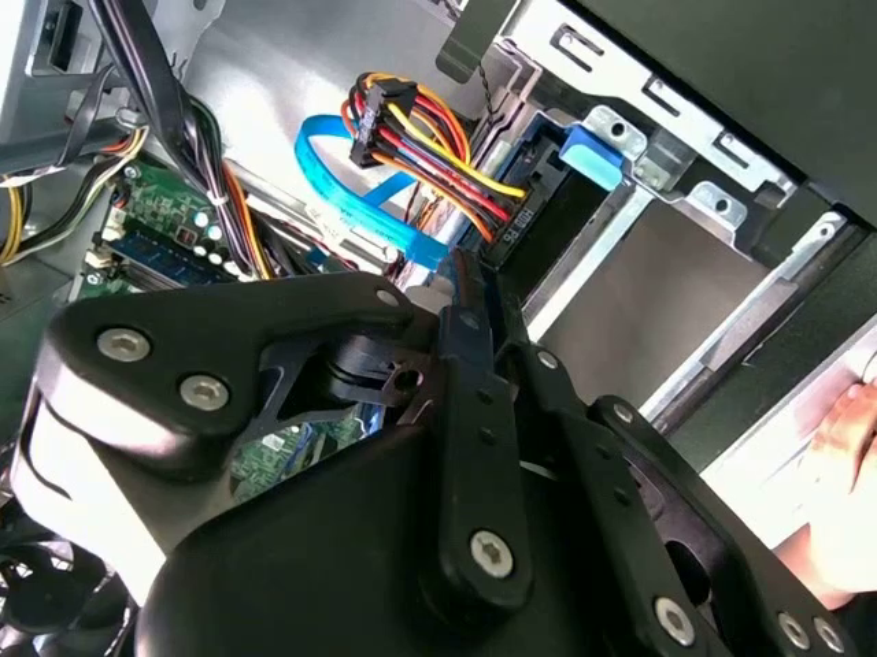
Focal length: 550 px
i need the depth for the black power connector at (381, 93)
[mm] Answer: 144
